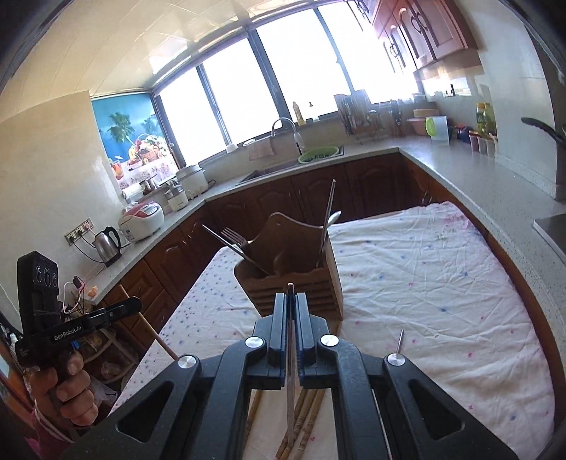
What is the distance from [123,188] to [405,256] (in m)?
2.10

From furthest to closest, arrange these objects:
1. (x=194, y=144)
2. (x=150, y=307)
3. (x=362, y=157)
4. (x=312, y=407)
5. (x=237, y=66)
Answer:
(x=194, y=144), (x=237, y=66), (x=362, y=157), (x=150, y=307), (x=312, y=407)

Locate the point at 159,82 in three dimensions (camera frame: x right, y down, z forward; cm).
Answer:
(-149.3, -187.0, 167.8)

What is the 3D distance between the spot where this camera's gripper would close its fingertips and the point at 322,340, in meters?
0.05

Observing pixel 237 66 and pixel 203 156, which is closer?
pixel 237 66

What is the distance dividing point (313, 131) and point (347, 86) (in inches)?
22.33

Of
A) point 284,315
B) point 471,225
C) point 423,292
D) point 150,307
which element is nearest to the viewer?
point 284,315

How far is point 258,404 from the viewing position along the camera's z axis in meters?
0.25

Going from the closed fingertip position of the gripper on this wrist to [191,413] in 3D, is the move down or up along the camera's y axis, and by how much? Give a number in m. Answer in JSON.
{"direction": "down", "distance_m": 0.019}

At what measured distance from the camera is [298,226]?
33.8cm

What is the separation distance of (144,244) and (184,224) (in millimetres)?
326

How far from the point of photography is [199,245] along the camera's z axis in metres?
1.49

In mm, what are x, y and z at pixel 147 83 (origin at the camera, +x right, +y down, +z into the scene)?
(-1624, -1843, 1606)

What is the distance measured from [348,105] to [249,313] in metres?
1.52

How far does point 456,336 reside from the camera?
0.735 feet

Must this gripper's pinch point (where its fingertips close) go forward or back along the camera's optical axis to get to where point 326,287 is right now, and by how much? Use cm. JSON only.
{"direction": "forward", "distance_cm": 18.1}

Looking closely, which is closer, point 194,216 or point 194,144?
point 194,216

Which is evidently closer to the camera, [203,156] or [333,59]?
[333,59]

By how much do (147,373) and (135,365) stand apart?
0.98 metres

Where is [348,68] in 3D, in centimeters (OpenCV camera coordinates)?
(53.7, -153.4, 140.9)

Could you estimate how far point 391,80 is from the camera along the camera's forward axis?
52.29 inches

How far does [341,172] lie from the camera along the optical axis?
4.145 feet

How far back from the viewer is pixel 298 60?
4.780 feet

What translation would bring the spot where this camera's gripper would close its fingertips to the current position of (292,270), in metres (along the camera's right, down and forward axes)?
(0.007, 0.006, 0.202)

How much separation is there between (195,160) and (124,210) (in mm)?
1113

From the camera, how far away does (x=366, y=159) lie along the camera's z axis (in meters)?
1.17

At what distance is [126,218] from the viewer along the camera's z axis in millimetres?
1130
